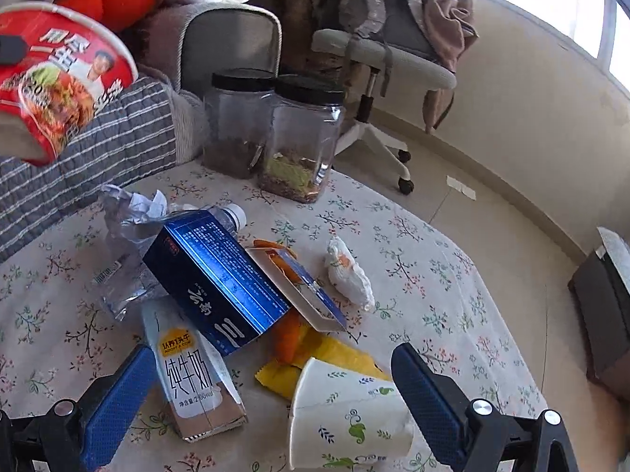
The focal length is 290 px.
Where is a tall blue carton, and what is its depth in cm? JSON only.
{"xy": [198, 262], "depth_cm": 19.6}
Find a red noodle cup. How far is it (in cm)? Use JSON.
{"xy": [85, 58], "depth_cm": 10.5}
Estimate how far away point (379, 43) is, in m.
0.607
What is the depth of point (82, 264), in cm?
27.4
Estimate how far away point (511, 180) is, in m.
1.159
